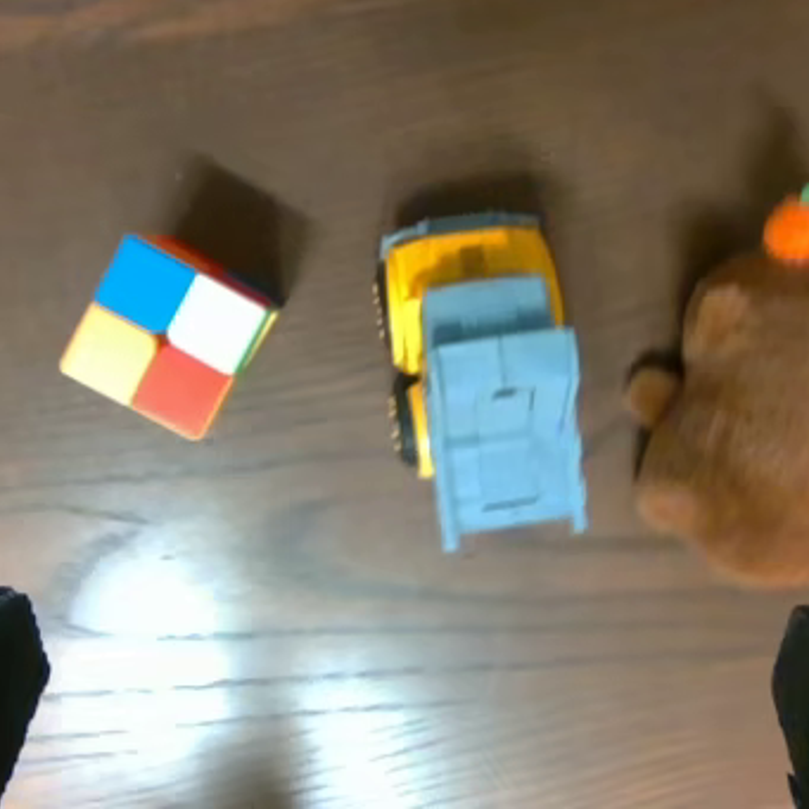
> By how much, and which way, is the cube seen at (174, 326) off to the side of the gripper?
0.071 m left
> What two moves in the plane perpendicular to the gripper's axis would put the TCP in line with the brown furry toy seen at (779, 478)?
0.121 m right, then 0.059 m down
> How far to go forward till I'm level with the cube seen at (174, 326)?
about 0.155 m
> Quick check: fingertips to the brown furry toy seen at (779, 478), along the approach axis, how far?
about 0.138 m
